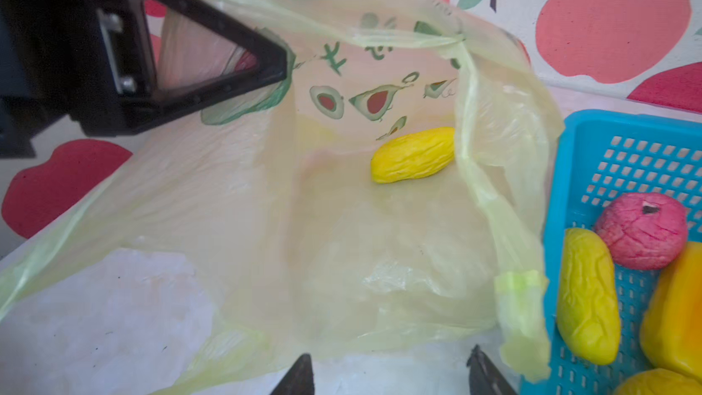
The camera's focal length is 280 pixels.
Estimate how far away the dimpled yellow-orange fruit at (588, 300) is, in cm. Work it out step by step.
Real size ≈ 11.1 cm
Opposite edges: (588, 230), (588, 360)
Size in the image = 360 − 230 = 130 px
Depth = focal length × real size / size in the image = 280 × 11.1 / 130 = 23.9 cm
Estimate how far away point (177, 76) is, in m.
0.13
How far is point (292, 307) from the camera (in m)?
0.31
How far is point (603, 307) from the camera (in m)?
0.22
